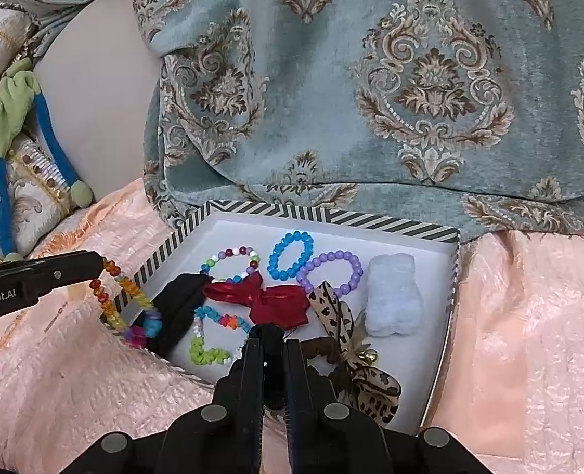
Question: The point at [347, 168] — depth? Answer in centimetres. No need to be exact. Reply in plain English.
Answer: The point at [347, 168] has a depth from the camera of 40 cm.

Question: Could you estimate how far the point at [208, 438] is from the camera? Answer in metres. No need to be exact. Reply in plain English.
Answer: From the viewpoint of this photo, the point at [208, 438] is 0.07 m away.

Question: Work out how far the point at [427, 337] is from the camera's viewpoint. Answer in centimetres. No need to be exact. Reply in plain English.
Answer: The estimated depth of the point at [427, 337] from the camera is 25 cm.

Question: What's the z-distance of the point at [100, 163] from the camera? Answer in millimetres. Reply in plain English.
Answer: In this image, the depth of the point at [100, 163] is roughly 691 mm.

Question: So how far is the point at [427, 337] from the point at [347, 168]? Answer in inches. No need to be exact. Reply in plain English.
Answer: Between the point at [427, 337] and the point at [347, 168], the distance is 9 in.

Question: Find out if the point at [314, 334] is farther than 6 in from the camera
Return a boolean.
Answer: True

